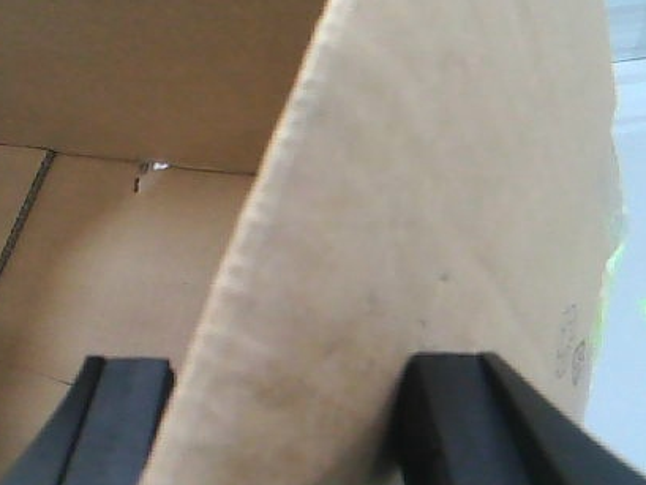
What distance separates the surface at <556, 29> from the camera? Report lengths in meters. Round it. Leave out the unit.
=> 0.16
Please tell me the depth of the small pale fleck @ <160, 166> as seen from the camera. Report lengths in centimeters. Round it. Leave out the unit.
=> 39
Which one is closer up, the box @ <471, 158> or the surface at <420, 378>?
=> surface at <420, 378>
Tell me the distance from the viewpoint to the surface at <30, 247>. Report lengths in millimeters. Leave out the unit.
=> 395
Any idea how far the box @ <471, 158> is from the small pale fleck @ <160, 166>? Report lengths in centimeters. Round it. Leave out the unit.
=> 29
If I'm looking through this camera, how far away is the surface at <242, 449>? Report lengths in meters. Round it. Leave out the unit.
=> 0.08
